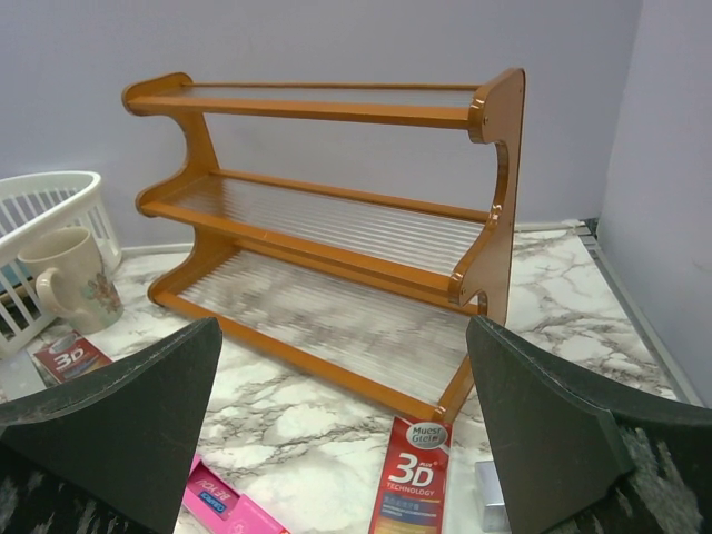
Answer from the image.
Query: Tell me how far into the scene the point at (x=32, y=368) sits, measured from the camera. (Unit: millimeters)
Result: 534 mm
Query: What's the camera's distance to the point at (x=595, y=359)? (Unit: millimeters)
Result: 492 mm
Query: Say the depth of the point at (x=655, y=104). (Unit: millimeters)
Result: 555 mm
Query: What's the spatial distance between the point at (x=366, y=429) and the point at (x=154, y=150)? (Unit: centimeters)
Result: 60.3 cm
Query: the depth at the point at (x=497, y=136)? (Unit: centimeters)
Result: 35.3 cm
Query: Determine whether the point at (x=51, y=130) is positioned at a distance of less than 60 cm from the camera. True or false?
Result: false
